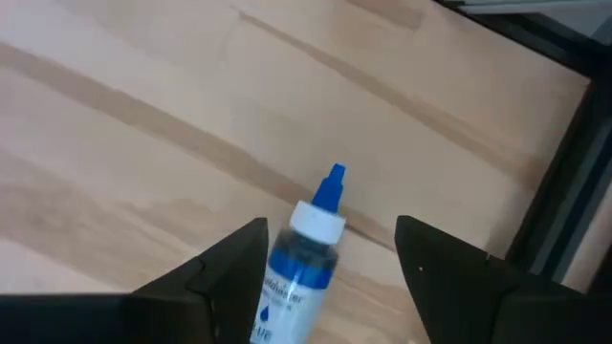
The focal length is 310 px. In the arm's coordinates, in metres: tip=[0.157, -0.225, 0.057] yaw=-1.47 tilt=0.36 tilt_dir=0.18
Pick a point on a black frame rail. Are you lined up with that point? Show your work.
Black frame rail: pixel (559, 202)
Spot straight below the gripper: (331, 213)
Gap right in the image: about 0.129 m
Gap up in the image: about 0.004 m
Image right, in the arm's axes = (cos(yaw), sin(yaw)) = (cos(-1.47), sin(-1.47)) = (0.101, -0.995)
Image up, in the arm's axes = (-sin(yaw), cos(yaw)) = (0.995, 0.101)
Move = gap right * image right + gap up * image up = 0.129 * (0.101, -0.995) + 0.004 * (0.995, 0.101) = (0.017, -0.128) m
Goal = tip + move = (0.157, -0.225) + (0.017, -0.128) = (0.174, -0.353) m
Distance to move = sqrt(0.017^2 + (-0.128)^2) = 0.129 m
Lined up (within 0.02 m)? 0.129 >= 0.02, so no
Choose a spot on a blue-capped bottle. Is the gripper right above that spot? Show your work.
Blue-capped bottle: pixel (297, 258)
Spot straight below the gripper: (331, 213)
Gap right in the image: about -0.017 m
Gap up in the image: about -0.021 m
Image right, in the arm's axes = (cos(yaw), sin(yaw)) = (cos(-1.47), sin(-1.47)) = (0.101, -0.995)
Image up, in the arm's axes = (-sin(yaw), cos(yaw)) = (0.995, 0.101)
Move = gap right * image right + gap up * image up = -0.017 * (0.101, -0.995) + (-0.021) * (0.995, 0.101) = (-0.023, 0.015) m
Goal = tip + move = (0.157, -0.225) + (-0.023, 0.015) = (0.134, -0.210) m
Distance to move = sqrt((-0.023)^2 + 0.015^2) = 0.027 m
Lined up (within 0.02 m)? 0.027 >= 0.02, so no
